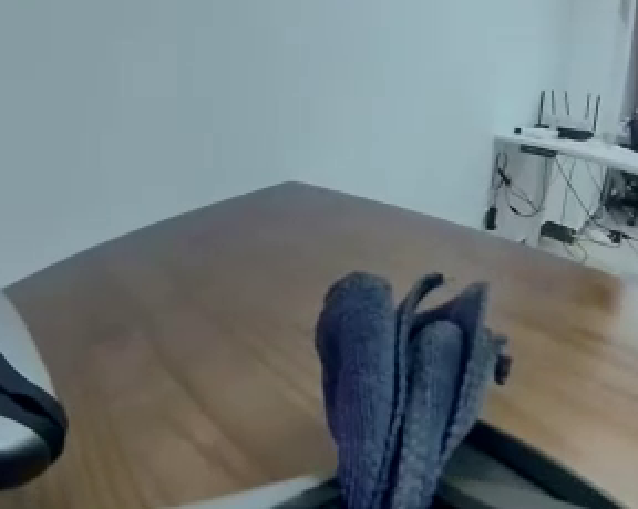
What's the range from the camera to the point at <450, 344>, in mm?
105
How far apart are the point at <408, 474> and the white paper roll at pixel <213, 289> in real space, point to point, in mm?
not in the image
